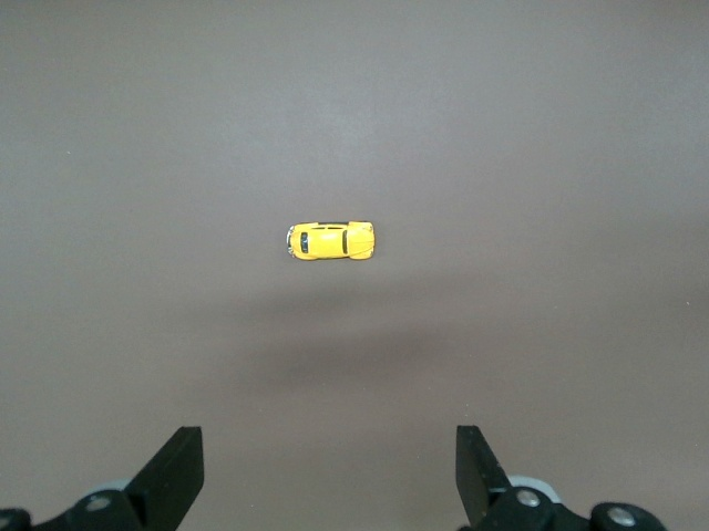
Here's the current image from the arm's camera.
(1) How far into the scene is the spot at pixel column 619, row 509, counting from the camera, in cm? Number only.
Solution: 9.6
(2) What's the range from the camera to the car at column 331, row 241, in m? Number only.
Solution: 0.525
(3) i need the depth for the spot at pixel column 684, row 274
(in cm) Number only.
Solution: 58.7
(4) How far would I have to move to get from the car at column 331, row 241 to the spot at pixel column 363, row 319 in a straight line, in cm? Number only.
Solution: 12.1
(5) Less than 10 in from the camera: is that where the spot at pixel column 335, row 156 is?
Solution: No.
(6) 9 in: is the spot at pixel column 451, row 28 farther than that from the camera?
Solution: Yes.
